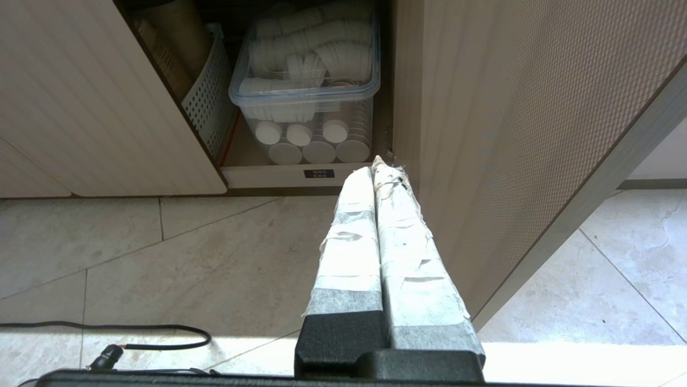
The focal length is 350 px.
Question: What's the z-distance of point (79, 299) from the camera (cm)?
Answer: 78.9 centimetres

Question: If I'm looking through this camera, how far away is point (78, 301) (cm)?
Answer: 78.5 centimetres

Question: Could you estimate how much farther point (107, 201) is from the camera than point (275, 360) (cm)?
Answer: 26.9 centimetres

Question: Figure out whether point (370, 56) or point (542, 370) is nearer the camera.
Answer: point (542, 370)

Question: Please give distance of point (79, 299) from point (107, 201). (Unit: cm)
Answer: 27.6 centimetres

Question: Determine whether point (340, 140) is located at a distance greater than 140 centimetres from the camera. (yes/no)
Answer: no

